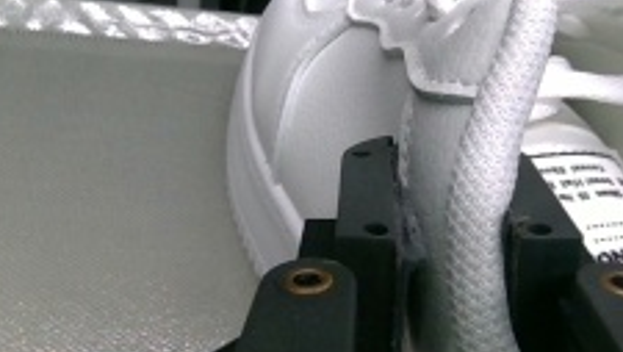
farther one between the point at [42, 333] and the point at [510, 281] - The point at [42, 333].
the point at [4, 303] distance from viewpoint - 0.156 metres.
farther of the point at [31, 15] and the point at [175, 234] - The point at [31, 15].
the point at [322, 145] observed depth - 0.142 metres.
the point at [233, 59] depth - 0.247 metres.
